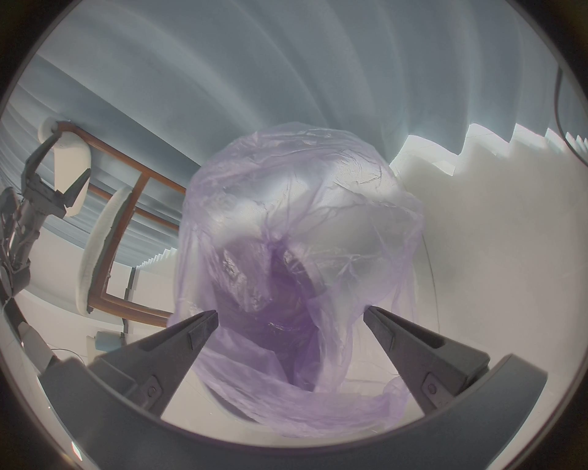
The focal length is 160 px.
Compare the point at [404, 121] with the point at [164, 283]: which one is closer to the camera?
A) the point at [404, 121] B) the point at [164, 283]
A)
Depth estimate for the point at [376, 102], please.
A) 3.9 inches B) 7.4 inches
B)
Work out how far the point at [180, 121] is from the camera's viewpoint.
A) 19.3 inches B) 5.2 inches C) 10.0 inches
C)
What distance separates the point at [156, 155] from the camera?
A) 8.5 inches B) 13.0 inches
B)
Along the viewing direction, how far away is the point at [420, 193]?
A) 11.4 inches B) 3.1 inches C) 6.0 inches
A)
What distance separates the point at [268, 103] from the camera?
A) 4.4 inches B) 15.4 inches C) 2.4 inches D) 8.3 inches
D)
